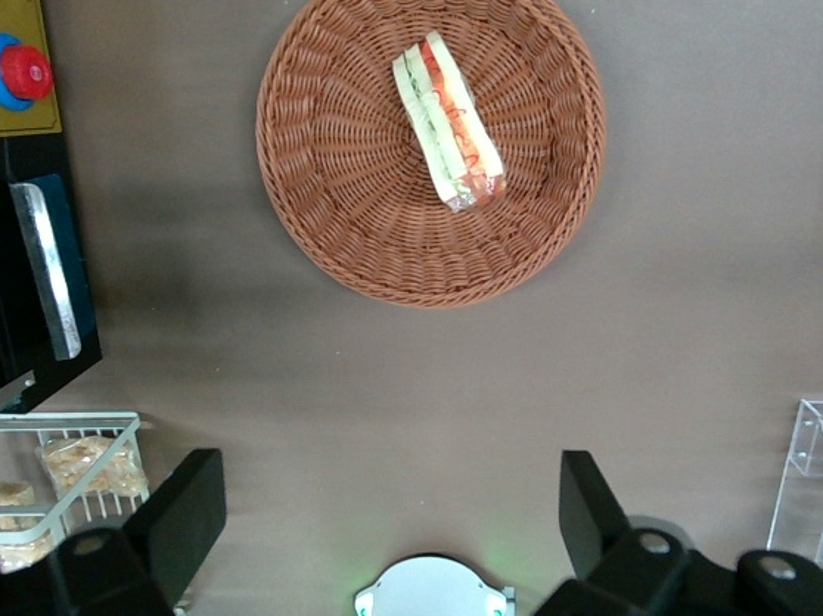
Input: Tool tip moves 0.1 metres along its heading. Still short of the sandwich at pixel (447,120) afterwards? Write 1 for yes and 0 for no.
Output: 1
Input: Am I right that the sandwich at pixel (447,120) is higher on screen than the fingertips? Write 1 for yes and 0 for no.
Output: 1
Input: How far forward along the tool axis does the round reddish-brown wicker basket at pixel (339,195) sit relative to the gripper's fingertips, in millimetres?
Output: approximately 396 millimetres
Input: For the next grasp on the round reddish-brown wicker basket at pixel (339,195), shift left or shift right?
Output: left
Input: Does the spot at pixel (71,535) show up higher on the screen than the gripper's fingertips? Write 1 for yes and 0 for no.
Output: 0
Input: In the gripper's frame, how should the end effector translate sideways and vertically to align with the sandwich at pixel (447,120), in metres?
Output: right: 0.020 metres / up: 0.124 metres
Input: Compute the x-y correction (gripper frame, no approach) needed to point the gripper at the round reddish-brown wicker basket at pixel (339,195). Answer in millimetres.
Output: left: 80 millimetres / up: 64 millimetres
